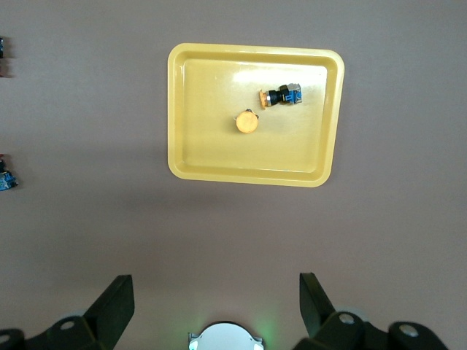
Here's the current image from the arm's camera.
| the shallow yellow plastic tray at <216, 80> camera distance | 22 in. |
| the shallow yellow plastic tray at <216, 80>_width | 13 in. |
